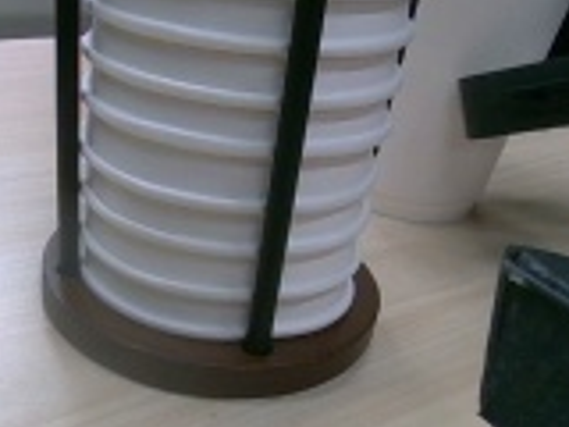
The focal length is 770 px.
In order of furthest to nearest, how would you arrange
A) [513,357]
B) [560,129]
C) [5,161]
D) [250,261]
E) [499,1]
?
[560,129], [5,161], [499,1], [250,261], [513,357]

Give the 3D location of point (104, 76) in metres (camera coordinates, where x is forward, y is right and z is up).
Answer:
(0.196, -0.046, 0.035)

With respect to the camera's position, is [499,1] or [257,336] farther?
[499,1]

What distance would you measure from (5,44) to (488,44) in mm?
339

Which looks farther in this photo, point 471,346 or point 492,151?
point 492,151

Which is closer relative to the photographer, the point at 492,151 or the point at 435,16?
the point at 435,16

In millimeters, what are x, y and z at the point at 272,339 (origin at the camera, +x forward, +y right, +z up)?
(210, -4, -34)

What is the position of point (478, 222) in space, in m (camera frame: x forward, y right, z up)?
(0.351, 0.079, -0.004)

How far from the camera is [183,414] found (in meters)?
0.199

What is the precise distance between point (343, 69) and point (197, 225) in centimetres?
5.2

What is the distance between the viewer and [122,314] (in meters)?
0.213

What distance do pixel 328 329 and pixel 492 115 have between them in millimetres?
105

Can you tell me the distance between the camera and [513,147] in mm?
457

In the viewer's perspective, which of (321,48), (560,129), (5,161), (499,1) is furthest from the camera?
(560,129)

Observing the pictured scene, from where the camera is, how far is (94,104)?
0.200m

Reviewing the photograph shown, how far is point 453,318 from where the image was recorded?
0.271 metres

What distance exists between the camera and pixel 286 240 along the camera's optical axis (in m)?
0.198

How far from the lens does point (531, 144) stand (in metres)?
0.467

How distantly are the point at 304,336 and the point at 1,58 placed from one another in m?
0.343

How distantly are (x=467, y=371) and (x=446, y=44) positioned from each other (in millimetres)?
121

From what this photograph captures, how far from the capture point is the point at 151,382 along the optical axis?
0.674ft

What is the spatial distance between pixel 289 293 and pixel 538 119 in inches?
4.66

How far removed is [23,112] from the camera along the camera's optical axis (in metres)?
0.391
